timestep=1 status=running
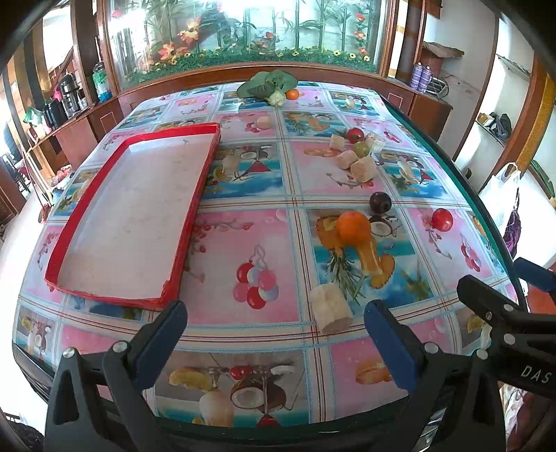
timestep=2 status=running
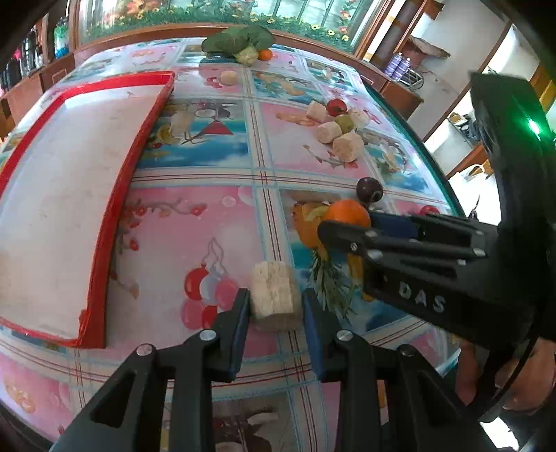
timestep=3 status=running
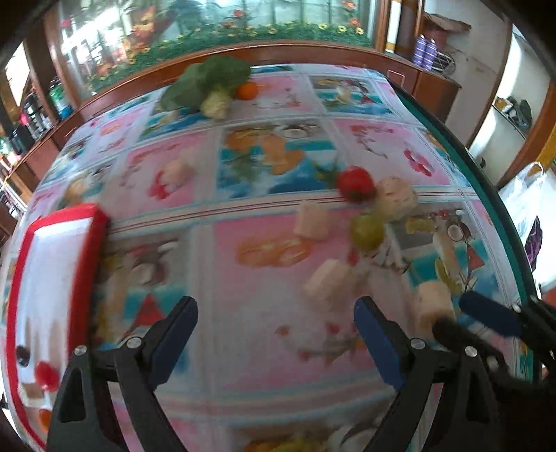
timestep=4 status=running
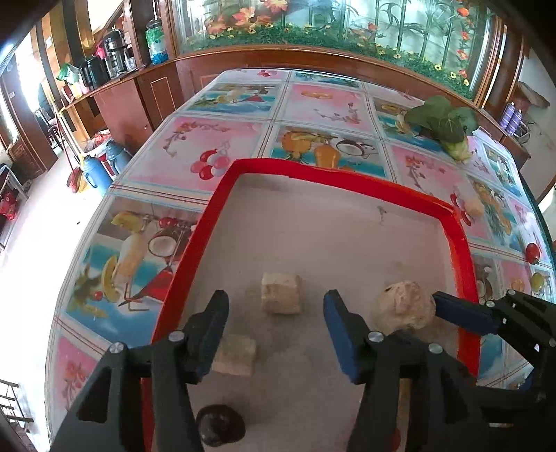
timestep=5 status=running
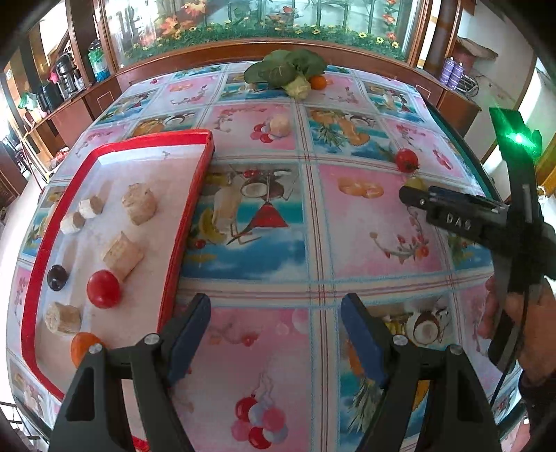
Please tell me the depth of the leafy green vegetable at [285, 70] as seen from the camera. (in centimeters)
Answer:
approximately 26.1 cm
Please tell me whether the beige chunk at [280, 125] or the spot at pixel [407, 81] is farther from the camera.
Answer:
the spot at pixel [407, 81]
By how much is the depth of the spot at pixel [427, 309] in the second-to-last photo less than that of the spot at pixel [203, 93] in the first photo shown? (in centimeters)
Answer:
37.2 cm
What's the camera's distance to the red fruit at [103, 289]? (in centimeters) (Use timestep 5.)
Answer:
approximately 12.2 cm
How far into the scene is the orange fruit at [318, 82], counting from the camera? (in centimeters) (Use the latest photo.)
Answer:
approximately 30.8 cm
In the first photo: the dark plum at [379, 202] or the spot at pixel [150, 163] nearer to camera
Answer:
the dark plum at [379, 202]
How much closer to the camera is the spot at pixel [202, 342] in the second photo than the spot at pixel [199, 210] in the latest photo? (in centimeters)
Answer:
11.5 cm
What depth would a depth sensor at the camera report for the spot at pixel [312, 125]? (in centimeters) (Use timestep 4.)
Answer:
approximately 23.9 cm
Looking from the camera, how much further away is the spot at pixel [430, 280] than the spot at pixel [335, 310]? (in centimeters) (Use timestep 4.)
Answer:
approximately 3.9 cm
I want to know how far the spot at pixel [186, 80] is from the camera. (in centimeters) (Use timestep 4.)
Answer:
approximately 89.0 cm
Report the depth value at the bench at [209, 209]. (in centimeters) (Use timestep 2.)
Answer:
approximately 14.7 cm
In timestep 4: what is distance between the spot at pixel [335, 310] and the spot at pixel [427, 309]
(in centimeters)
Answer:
approximately 6.3 cm
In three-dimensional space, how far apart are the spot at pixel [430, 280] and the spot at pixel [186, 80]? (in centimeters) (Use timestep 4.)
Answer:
approximately 135.6 cm
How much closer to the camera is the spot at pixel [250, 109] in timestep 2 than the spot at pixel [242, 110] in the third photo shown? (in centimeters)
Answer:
3.6 cm
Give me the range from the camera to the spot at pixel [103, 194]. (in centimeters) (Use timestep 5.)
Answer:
approximately 19.3 cm
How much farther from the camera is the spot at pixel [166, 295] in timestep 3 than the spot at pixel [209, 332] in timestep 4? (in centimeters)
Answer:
5.7 cm
